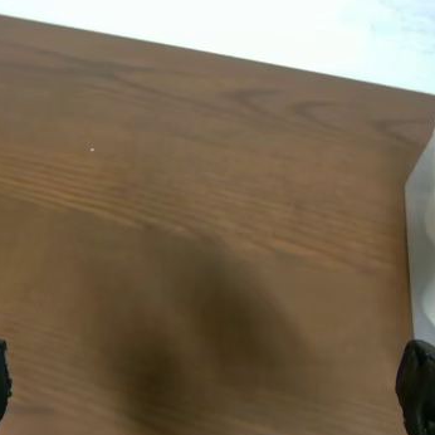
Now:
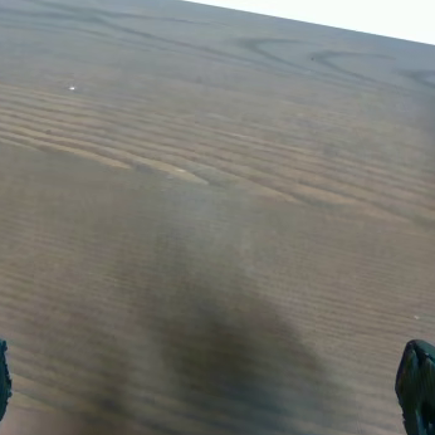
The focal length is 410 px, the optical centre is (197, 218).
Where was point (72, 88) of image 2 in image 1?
[92, 150]
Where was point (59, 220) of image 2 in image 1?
[89, 274]
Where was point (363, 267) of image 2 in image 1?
[315, 310]
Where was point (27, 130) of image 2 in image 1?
[59, 193]
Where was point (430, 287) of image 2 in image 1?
[364, 325]
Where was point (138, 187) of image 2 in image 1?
[147, 244]
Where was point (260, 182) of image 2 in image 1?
[242, 237]
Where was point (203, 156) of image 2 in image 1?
[197, 214]
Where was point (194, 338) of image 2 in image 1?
[187, 367]
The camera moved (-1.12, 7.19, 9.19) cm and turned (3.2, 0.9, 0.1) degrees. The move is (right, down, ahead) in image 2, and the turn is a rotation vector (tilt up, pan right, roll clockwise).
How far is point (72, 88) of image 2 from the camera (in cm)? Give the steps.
Same point in image 1: (92, 150)
Lens distortion: small
Corrected for the turn = (92, 150) rotated by (-3.2, -0.9, -0.1) degrees = (86, 173)
Parallax in y = 173 - 88 = 85 px
Pixels from centre = 173 - 218 = -45 px
Depth = (focal length × move down - pixels from centre × move ahead) / parallax = (410 × 7.19 - (-45) × 9.19) / 85 = (2947.9 - (-413.55)) / 85 = 3361.45 / 85 = 39.5 cm
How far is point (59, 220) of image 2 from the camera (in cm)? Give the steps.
Same point in image 1: (89, 274)
Lens distortion: small
Corrected for the turn = (89, 274) rotated by (-3.2, -0.9, -0.1) degrees = (81, 298)
Parallax in y = 298 - 220 = 78 px
Pixels from centre = 298 - 218 = 80 px
Depth = (focal length × move down - pixels from centre × move ahead) / parallax = (410 × 7.19 - 80 × 9.19) / 78 = (2947.9 - 735.2) / 78 = 2212.7 / 78 = 28.4 cm
